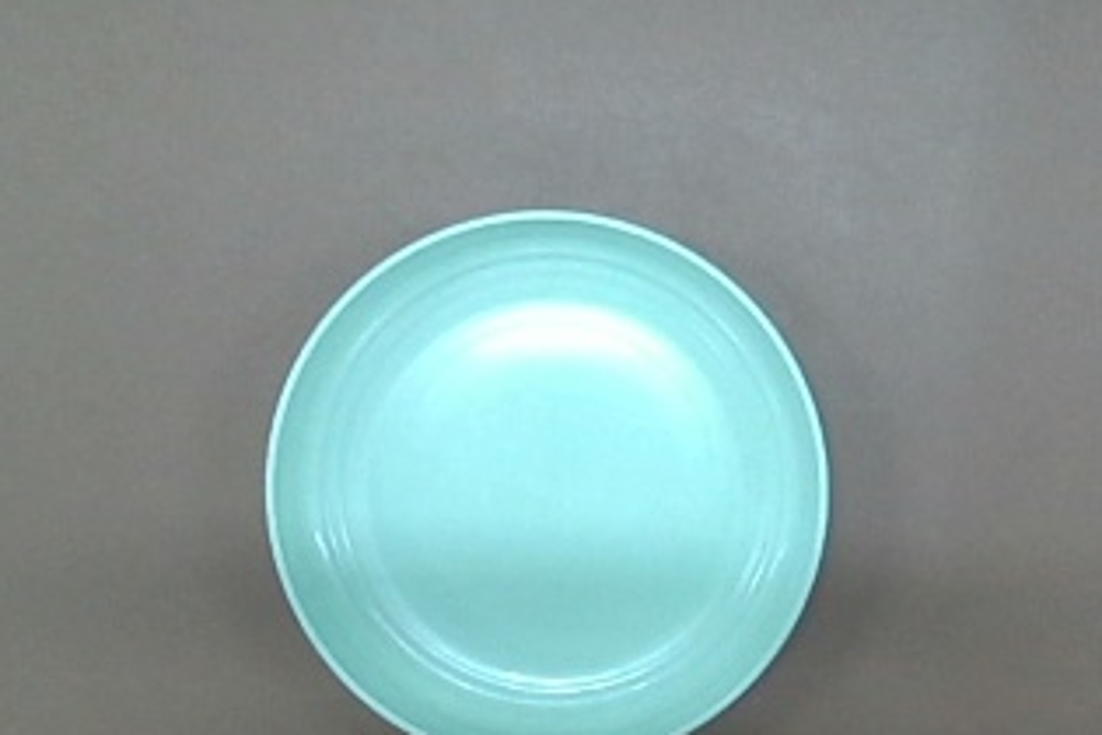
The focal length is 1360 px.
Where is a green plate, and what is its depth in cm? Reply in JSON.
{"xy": [547, 484], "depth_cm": 49.8}
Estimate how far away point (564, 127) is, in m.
0.492
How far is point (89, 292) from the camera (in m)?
0.499
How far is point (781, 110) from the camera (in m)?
0.490
